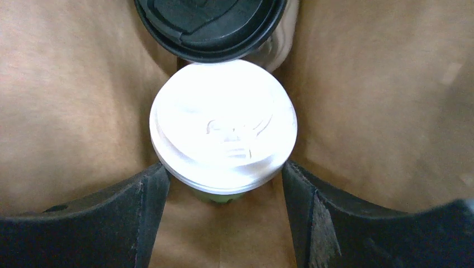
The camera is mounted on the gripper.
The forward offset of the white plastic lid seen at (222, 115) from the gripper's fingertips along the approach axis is 0.015 metres.
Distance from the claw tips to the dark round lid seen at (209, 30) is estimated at 0.077 metres.
